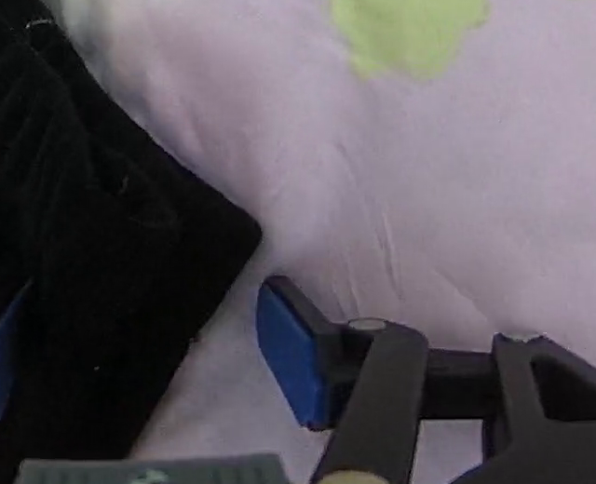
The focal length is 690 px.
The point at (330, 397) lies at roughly 97 mm from the camera.
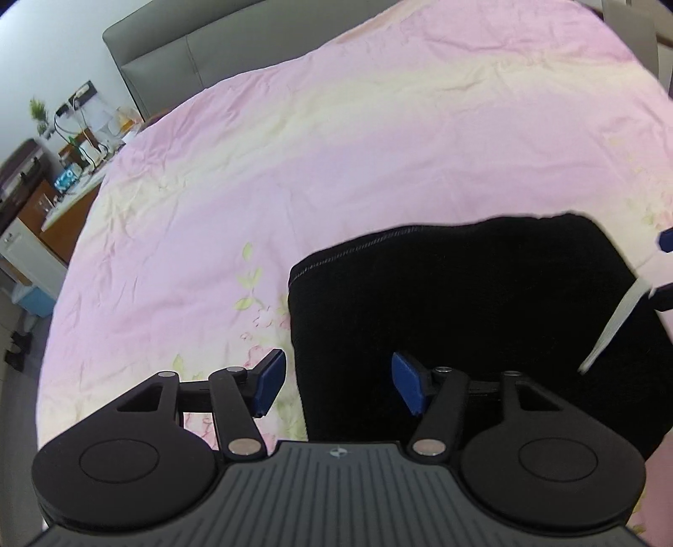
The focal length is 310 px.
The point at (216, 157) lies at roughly 529 mm from the camera.
